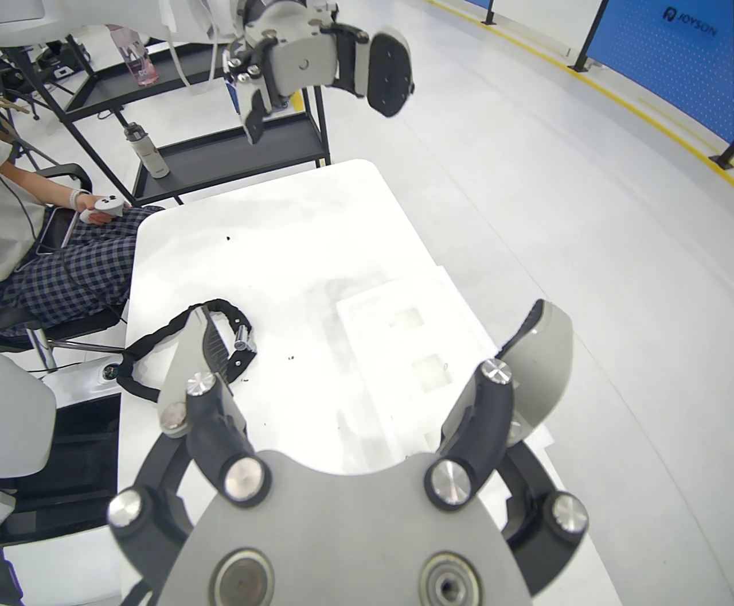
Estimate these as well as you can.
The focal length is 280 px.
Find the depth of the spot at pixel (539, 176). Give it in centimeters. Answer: Around 152.9 cm
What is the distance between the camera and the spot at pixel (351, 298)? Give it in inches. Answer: Around 18.2 in
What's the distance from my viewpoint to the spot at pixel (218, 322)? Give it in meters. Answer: Around 0.496 m
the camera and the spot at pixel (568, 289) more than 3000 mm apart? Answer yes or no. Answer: No
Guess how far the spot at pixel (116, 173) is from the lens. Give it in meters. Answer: Around 1.674 m
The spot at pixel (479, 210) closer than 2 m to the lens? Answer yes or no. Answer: Yes
